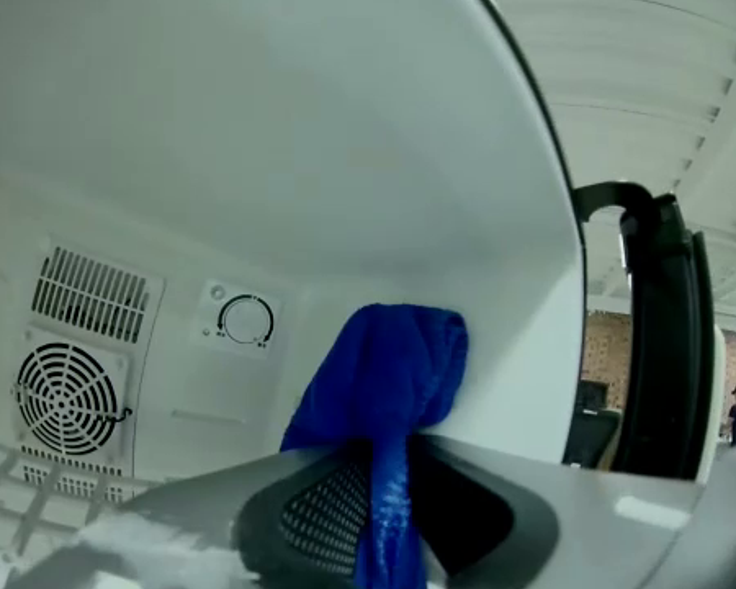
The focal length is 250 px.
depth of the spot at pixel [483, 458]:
2.8 in
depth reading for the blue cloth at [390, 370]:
4.1 in
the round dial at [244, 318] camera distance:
7.6 in
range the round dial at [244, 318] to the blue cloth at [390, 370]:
5.7 in
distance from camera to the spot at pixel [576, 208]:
3.2 in
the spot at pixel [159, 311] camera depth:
6.0 in
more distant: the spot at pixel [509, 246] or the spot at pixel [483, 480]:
the spot at pixel [509, 246]
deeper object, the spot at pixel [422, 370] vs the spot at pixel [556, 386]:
the spot at pixel [422, 370]
